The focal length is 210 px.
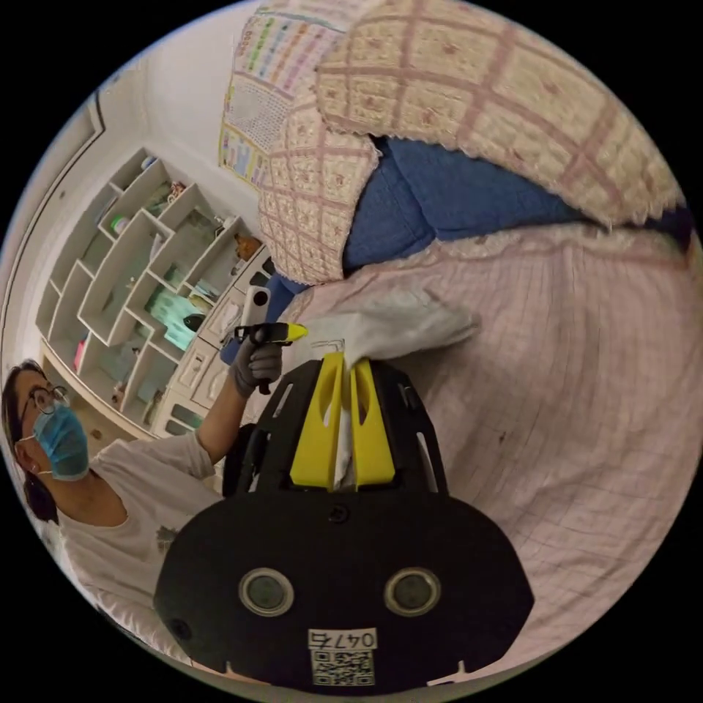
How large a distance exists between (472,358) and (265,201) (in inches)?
42.11

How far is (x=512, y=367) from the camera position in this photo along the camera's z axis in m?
0.189

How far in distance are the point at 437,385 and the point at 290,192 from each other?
788 mm

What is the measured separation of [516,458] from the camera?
14.2cm

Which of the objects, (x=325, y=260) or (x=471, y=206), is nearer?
(x=471, y=206)

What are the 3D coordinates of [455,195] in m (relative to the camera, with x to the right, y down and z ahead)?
(0.190, -0.300, 0.286)

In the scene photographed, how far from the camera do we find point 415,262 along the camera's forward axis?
462mm

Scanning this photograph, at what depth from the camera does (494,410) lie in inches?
7.19

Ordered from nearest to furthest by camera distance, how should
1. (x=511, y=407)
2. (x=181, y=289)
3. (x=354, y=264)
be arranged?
(x=511, y=407)
(x=354, y=264)
(x=181, y=289)

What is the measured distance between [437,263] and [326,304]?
419mm

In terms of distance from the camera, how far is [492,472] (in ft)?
0.496

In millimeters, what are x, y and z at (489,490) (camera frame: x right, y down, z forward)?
(129, 126, 144)

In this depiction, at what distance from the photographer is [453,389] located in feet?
0.766

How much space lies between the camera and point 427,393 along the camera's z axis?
25.8 centimetres

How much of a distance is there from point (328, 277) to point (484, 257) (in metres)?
0.599

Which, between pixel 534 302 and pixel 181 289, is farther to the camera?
pixel 181 289

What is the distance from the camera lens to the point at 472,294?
0.283 meters

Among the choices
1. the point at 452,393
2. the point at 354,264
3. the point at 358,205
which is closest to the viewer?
the point at 452,393

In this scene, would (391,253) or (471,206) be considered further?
(391,253)

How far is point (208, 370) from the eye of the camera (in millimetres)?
1510

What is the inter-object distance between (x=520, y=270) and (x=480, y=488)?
0.968 ft

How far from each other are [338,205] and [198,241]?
8.288ft

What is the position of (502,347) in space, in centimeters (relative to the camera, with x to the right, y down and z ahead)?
(18.0, -1.1, 20.9)
